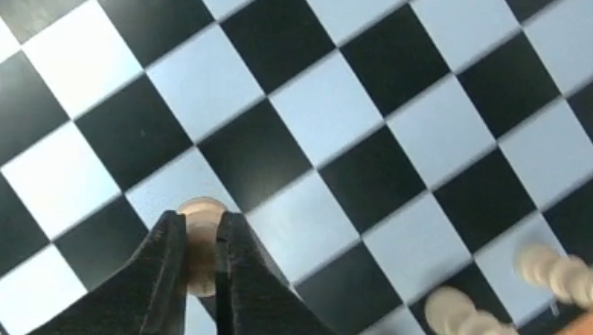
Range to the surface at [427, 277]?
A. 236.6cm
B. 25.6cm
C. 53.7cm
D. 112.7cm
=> B. 25.6cm
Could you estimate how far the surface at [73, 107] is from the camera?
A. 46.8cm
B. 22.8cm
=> B. 22.8cm
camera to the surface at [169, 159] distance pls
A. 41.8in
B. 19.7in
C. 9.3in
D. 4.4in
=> C. 9.3in
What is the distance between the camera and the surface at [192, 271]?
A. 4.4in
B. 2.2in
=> A. 4.4in
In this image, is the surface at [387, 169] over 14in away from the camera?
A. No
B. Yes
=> A. No
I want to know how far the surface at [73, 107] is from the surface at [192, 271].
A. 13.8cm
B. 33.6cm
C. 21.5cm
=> A. 13.8cm
